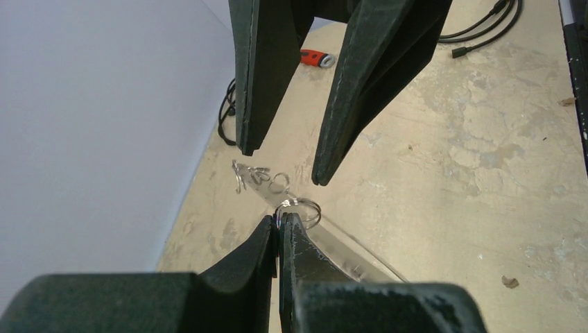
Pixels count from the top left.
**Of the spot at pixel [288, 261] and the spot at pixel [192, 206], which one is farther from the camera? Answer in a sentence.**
Comparing how far the spot at pixel [192, 206] and the spot at pixel [288, 261] are from the camera, the farther is the spot at pixel [192, 206].

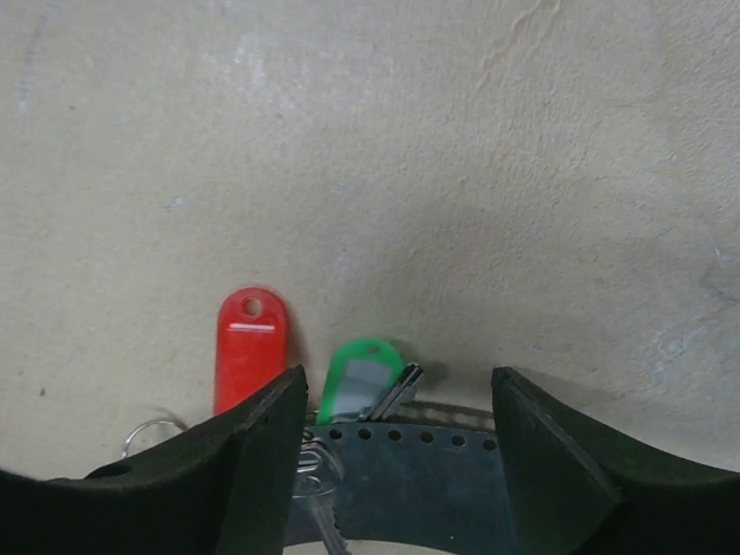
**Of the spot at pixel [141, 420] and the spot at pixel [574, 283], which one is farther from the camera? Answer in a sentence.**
Comparing how far the spot at pixel [574, 283] and the spot at pixel [141, 420] are from the camera, the farther is the spot at pixel [141, 420].

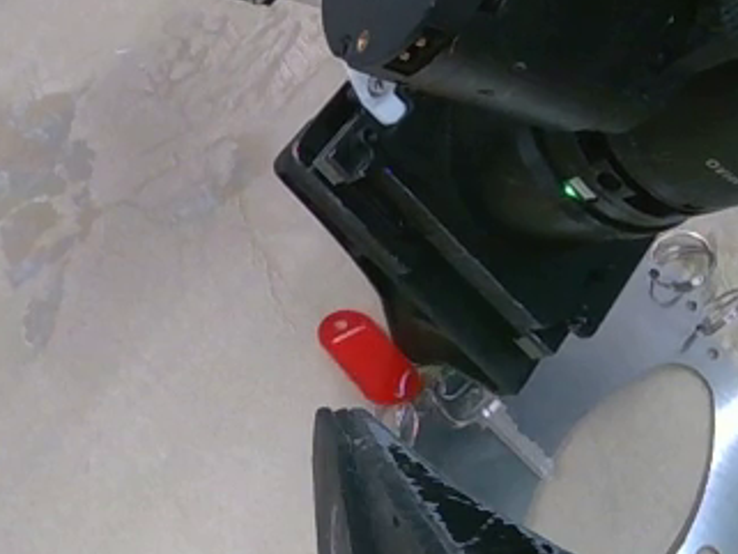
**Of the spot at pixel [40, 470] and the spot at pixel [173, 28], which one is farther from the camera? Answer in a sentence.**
Comparing how far the spot at pixel [173, 28] and the spot at pixel [40, 470] are from the camera, the farther is the spot at pixel [173, 28].

